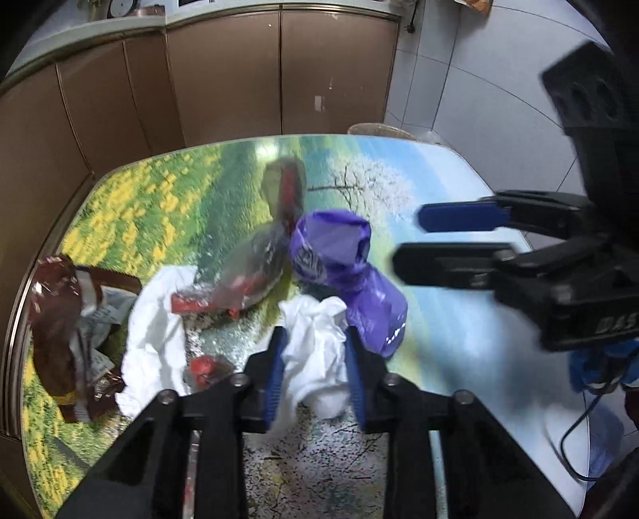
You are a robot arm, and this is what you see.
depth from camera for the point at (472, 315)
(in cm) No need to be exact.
16cm
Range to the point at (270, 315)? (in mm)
155mm
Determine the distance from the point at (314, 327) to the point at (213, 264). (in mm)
104mm
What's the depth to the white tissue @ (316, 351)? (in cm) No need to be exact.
11cm
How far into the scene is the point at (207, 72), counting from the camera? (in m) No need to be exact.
0.64m
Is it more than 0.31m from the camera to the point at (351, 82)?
Yes
